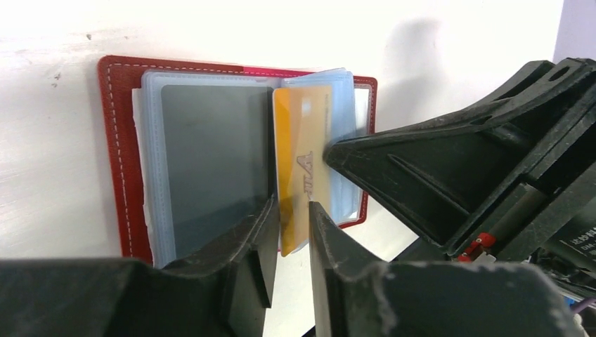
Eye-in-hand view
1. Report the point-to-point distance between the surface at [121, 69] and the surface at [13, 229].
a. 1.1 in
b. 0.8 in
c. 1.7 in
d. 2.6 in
d
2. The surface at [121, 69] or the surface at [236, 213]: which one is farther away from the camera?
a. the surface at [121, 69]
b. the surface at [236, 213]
b
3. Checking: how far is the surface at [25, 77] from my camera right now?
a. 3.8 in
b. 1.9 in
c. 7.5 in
a
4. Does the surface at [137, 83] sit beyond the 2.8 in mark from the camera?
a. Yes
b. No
a
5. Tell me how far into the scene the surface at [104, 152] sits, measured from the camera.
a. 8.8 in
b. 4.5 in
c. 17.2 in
b
